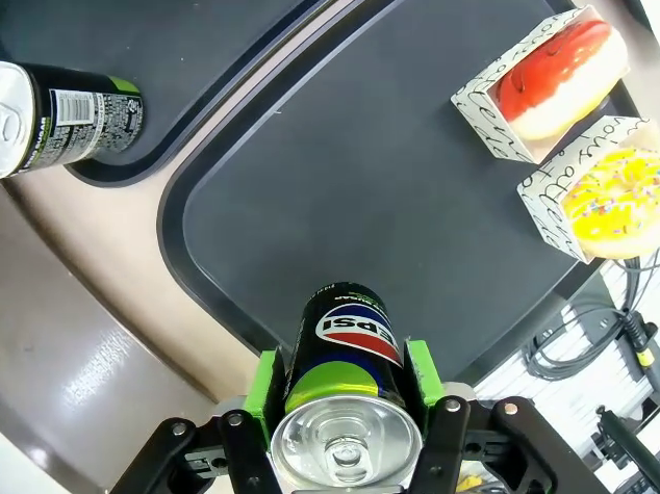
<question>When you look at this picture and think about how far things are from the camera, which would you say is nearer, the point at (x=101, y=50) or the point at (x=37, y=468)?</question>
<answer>the point at (x=101, y=50)</answer>
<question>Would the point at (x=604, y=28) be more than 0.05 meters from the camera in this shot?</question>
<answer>yes</answer>
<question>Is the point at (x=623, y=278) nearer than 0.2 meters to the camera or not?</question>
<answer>no</answer>
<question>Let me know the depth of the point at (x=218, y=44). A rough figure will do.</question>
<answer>0.21 meters</answer>
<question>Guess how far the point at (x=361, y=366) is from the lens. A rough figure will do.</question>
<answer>0.12 meters</answer>
